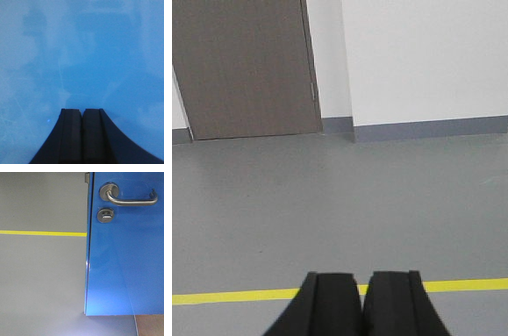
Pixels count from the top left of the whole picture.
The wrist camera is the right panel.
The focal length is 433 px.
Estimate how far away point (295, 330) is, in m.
0.102
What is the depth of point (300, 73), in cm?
276.3
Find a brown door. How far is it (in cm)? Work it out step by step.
Position in the image: (243, 66)
Opposite edges: (174, 70), (313, 62)
Apparent size = sqrt((313 - 174)^2 + (70 - 62)^2) = 139 px
Physical size ≈ 89.4 cm
Depth = focal length * physical size / apparent size = 433 * 89.4 / 139 = 278.5 cm
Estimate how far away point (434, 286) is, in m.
1.443
